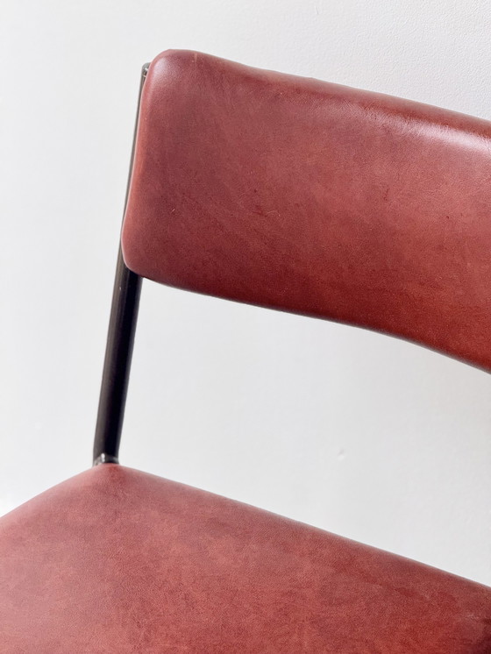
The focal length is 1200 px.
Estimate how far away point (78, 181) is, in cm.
123.1
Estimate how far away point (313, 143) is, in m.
0.94
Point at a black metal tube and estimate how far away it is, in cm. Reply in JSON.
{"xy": [117, 348], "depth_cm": 105.3}
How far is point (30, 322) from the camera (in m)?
1.34
